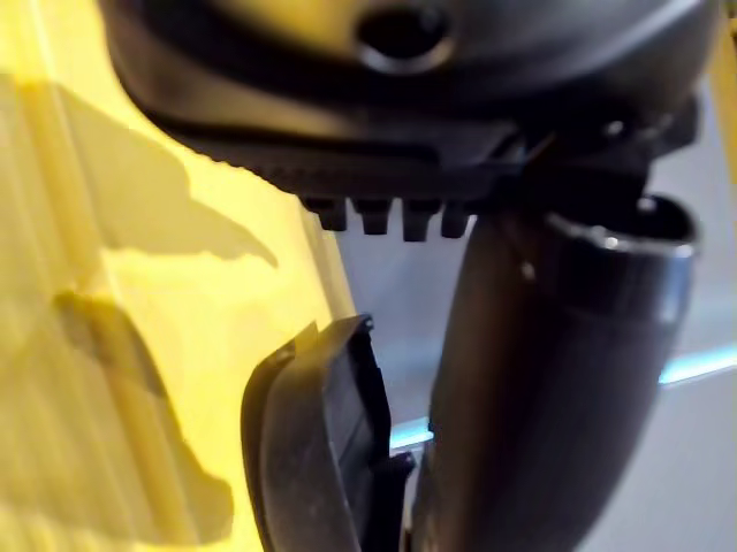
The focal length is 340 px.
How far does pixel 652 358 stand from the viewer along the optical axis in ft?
0.159

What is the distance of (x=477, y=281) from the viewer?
0.061 meters

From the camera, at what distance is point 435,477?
83mm

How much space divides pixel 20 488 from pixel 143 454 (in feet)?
0.106

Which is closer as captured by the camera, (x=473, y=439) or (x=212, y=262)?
(x=473, y=439)

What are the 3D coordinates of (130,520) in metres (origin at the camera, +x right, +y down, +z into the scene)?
(-0.076, 0.066, 0.102)

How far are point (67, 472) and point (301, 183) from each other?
0.323ft

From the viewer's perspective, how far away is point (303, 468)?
148mm

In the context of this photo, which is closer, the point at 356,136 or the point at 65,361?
the point at 356,136

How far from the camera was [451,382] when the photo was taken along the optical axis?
7.0 cm

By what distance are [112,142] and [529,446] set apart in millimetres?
173

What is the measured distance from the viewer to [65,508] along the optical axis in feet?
0.287

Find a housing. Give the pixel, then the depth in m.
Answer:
(317, 442), 0.153 m

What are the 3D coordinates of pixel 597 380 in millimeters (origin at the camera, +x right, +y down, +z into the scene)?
(31, 12, 51)

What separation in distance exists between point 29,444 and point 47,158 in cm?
8.2

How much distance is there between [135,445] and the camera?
110 mm

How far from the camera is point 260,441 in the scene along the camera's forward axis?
0.168 m
